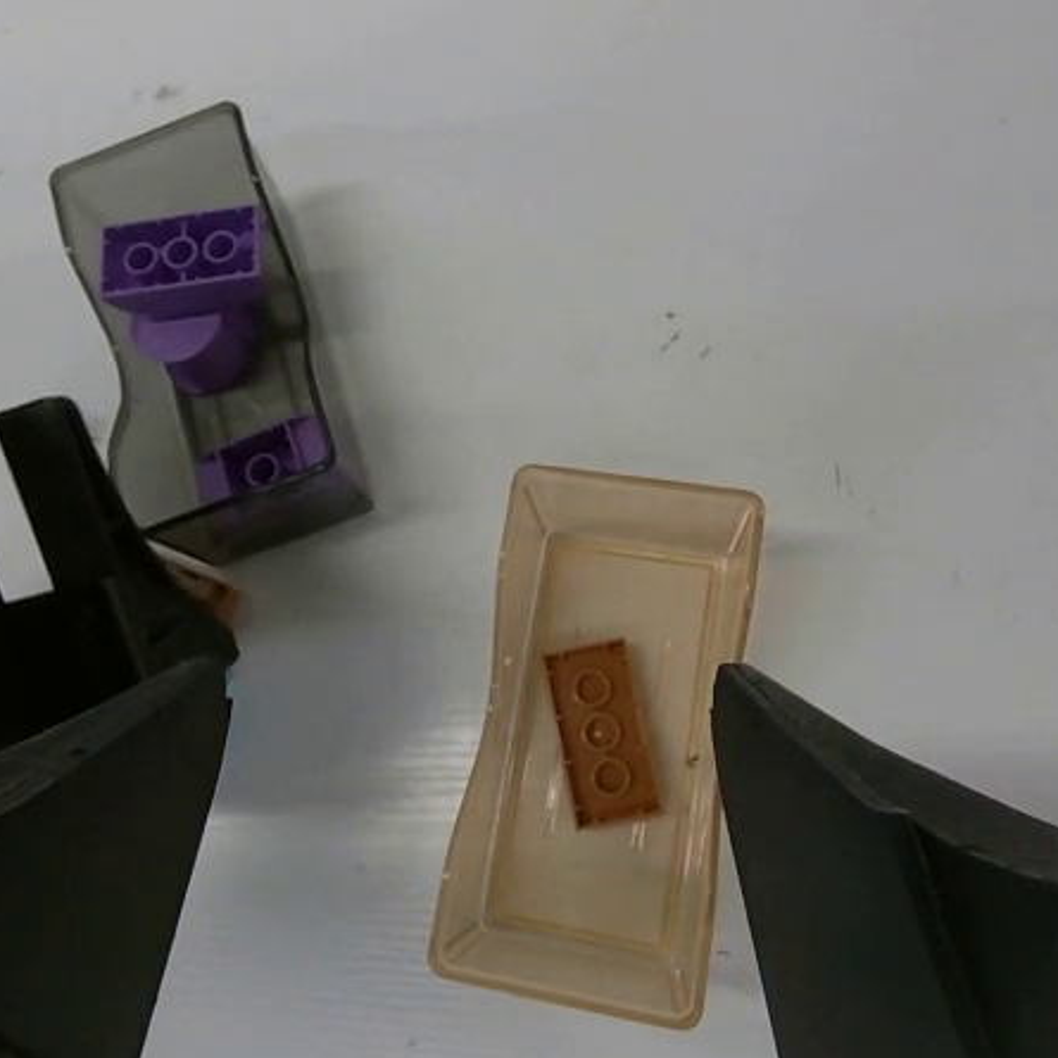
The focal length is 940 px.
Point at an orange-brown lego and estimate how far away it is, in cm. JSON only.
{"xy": [609, 766], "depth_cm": 33.0}
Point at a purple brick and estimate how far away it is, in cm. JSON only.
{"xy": [191, 262], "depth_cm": 35.0}
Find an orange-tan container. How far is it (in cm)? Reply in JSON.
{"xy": [562, 914], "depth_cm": 33.1}
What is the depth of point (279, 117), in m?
0.429
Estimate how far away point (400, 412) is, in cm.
38.6
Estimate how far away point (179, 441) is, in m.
0.397
